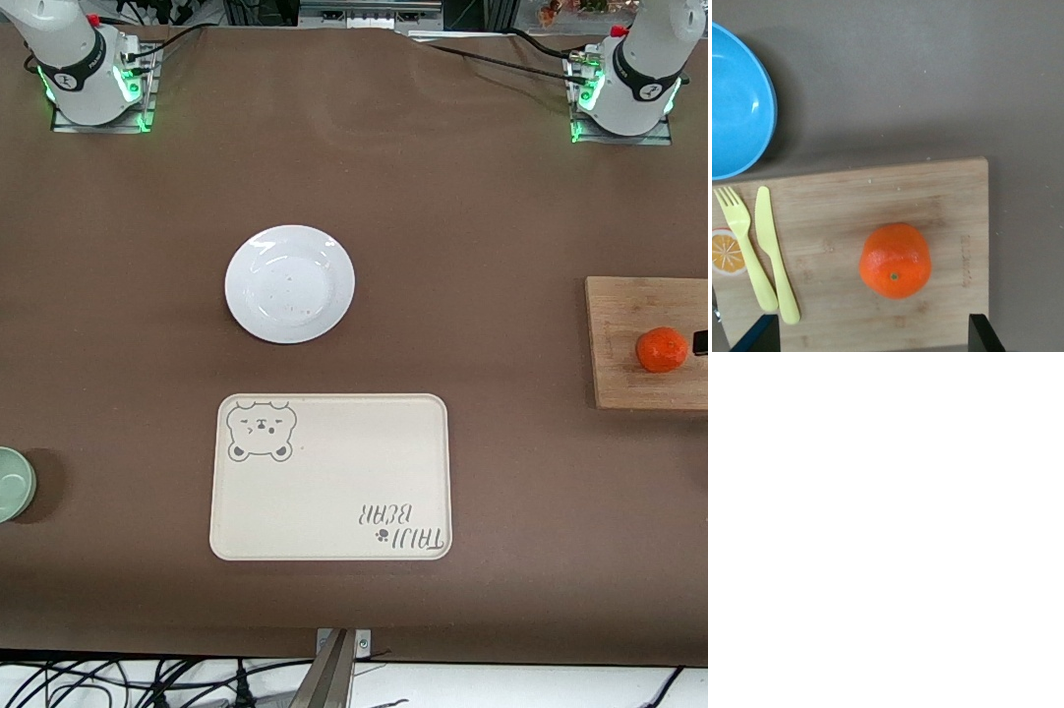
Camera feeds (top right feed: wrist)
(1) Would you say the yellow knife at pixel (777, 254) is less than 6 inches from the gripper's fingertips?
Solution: No
